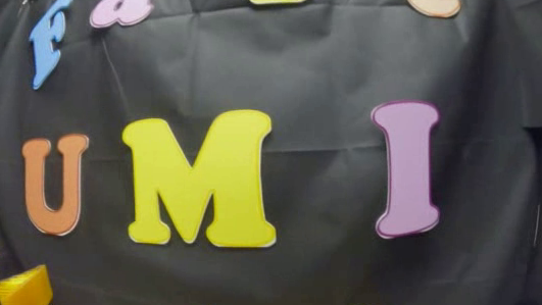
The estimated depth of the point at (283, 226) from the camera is 27.5 in.
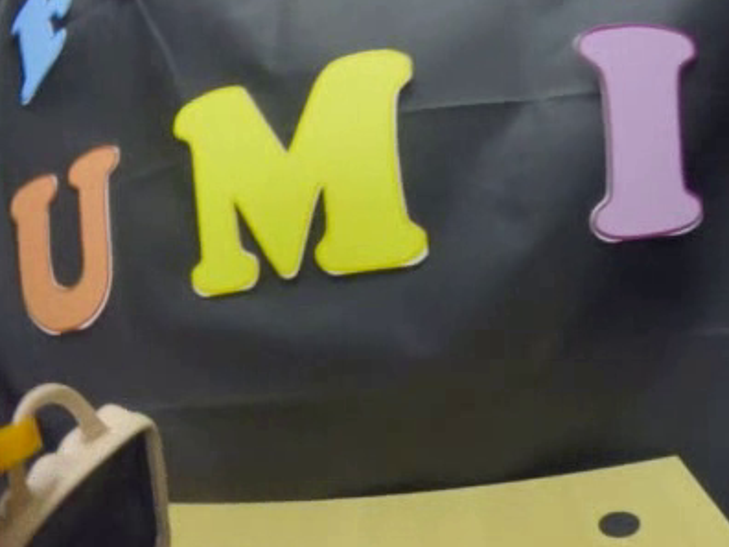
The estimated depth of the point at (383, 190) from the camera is 31.5 in.
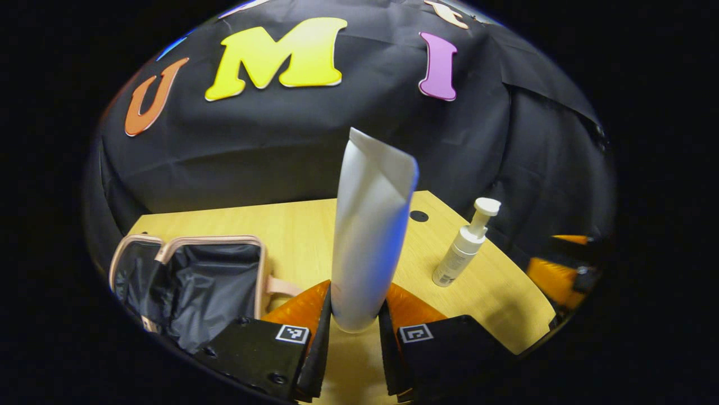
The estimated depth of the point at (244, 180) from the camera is 15.2 in.
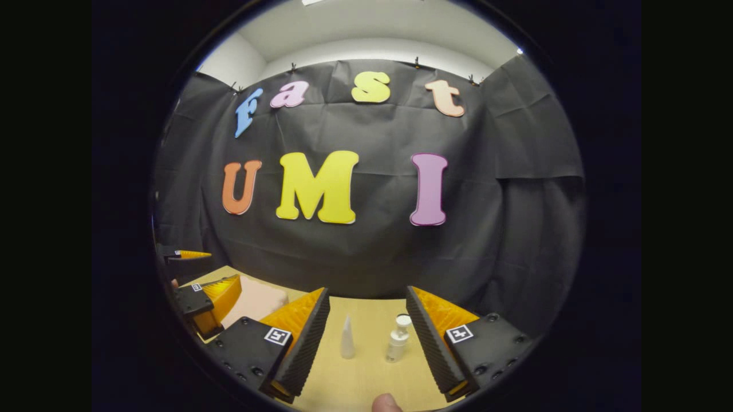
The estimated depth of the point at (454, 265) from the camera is 31.3 in.
